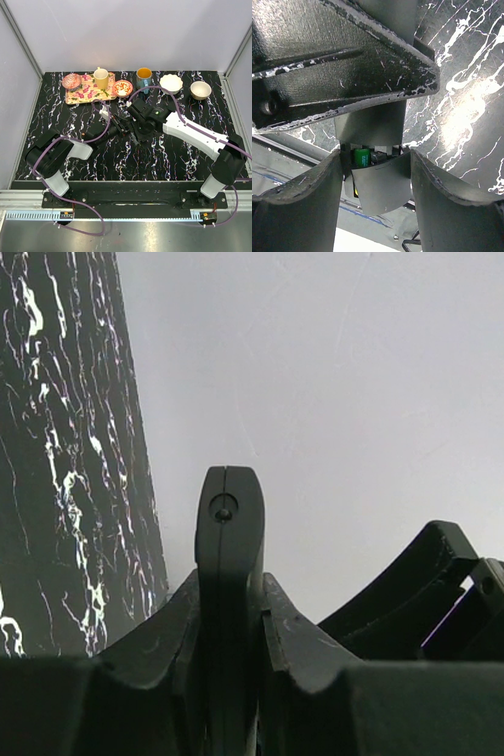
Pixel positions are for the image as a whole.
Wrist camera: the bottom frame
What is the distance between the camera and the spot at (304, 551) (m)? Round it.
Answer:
0.75 m
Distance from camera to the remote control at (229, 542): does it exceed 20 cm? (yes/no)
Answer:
No
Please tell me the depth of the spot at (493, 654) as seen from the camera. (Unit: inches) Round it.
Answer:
6 in
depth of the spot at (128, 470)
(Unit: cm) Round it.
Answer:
57 cm
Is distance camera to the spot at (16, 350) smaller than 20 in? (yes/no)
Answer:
Yes
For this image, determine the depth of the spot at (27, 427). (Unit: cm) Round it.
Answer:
35 cm
